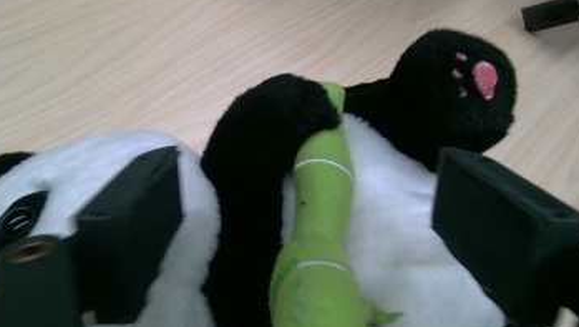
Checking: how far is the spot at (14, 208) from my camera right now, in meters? Depth: 0.108 meters.
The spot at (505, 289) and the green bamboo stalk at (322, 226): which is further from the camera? Probably the green bamboo stalk at (322, 226).
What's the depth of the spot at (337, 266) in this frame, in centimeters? I'd say 8.6 centimeters.
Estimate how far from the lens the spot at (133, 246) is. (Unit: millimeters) Looks like 69 millimeters.
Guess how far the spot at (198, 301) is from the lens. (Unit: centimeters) 10.4 centimeters, roughly.
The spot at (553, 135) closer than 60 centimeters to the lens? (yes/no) yes
